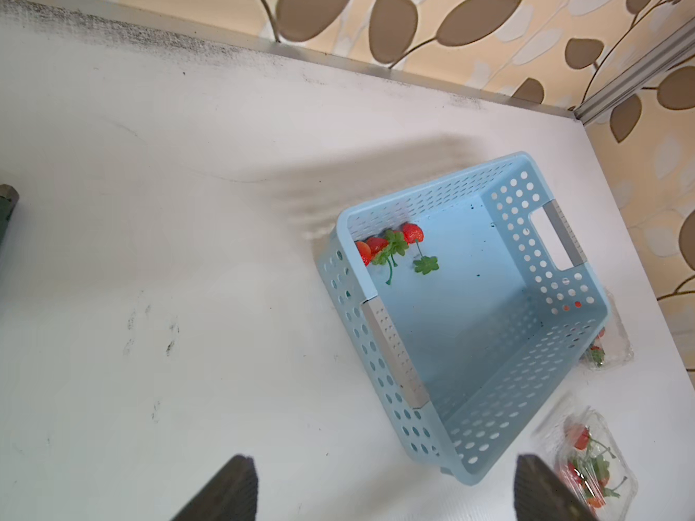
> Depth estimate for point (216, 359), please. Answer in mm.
around 272 mm
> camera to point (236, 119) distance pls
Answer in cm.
around 34.9 cm
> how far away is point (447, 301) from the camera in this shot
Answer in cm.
around 37.8 cm
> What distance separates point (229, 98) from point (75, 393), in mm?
around 259 mm
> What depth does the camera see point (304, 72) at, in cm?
around 40.6 cm
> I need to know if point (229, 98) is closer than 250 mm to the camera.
nope
